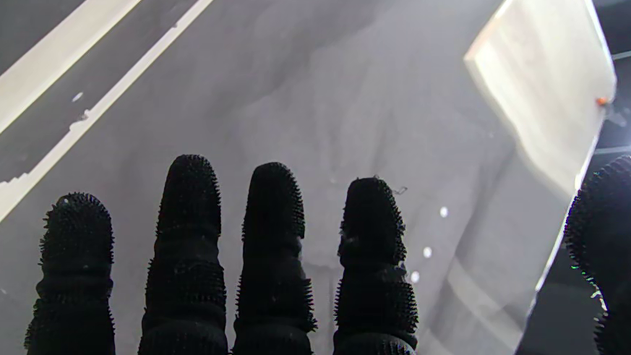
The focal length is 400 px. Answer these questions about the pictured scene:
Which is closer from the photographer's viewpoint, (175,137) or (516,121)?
(175,137)

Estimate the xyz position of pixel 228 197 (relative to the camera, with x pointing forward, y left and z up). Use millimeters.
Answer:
(540, 122, -27)

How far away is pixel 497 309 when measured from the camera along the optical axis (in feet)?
3.132

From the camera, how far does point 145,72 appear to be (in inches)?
18.43

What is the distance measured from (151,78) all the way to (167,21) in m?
0.077

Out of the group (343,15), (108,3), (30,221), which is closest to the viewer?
(30,221)

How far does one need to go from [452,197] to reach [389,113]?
9.50 inches

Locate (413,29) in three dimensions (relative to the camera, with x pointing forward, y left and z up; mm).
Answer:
(762, -177, 275)

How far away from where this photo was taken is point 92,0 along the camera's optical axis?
424 mm

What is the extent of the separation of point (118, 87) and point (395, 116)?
18.83 inches

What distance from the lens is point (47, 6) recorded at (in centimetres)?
39.5

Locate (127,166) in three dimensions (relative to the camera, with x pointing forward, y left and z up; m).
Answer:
(0.459, 0.230, 0.013)

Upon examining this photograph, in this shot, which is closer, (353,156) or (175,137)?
(175,137)

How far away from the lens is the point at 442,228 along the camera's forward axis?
831mm

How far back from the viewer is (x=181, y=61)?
496mm

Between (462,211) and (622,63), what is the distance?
313.7 centimetres

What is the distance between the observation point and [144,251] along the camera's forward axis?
472 millimetres

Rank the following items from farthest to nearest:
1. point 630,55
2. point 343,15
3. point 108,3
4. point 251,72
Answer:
point 630,55
point 343,15
point 251,72
point 108,3

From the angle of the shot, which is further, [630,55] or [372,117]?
[630,55]

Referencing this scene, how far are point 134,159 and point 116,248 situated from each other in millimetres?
111

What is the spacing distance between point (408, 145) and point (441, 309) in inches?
13.36

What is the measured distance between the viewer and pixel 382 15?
2.344 feet

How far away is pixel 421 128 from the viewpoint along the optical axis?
78.5 cm
